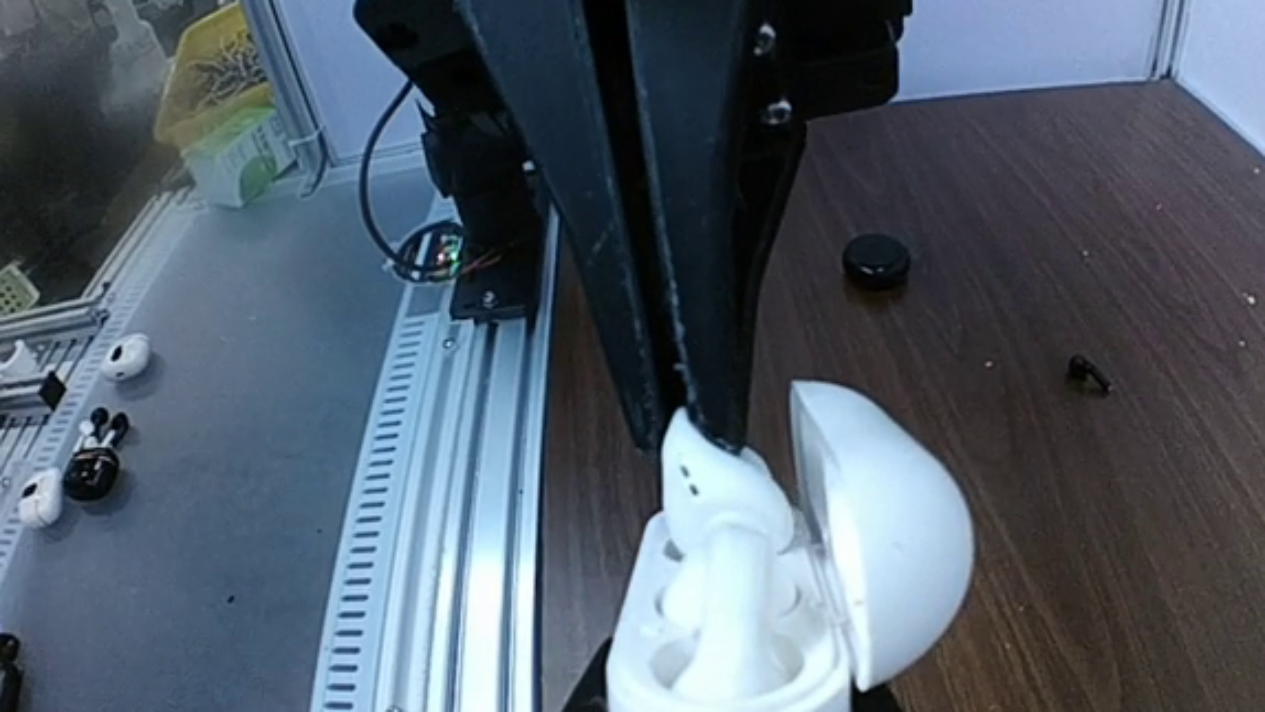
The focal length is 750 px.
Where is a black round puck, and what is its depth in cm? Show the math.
Position in the image: (873, 259)
Opposite edges: (845, 262), (911, 262)
Size in pixels = 911 − 845 = 66 px
Actual size ≈ 4.8 cm
Depth = focal length × actual size ÷ size in pixels = 750 × 4.8 ÷ 66 = 54.5 cm
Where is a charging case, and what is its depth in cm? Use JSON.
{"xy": [869, 580], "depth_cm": 7.6}
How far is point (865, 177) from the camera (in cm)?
63.9
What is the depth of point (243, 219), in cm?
70.9
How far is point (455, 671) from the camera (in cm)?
33.3
